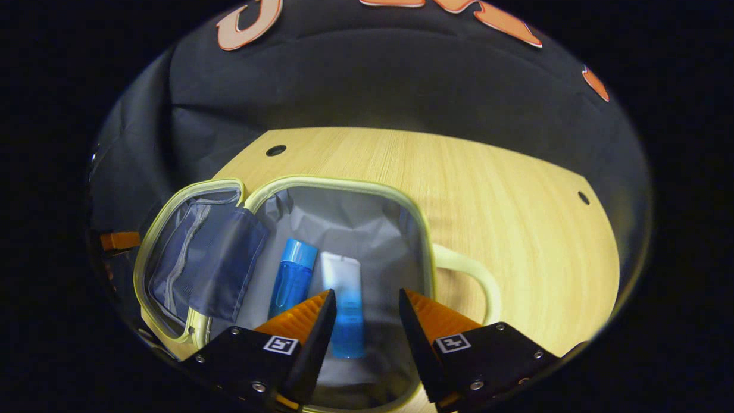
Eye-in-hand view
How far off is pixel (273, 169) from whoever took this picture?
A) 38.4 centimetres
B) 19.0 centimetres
A
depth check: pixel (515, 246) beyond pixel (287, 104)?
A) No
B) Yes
A
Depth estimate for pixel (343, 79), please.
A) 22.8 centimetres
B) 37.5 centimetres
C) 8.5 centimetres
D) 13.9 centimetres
B
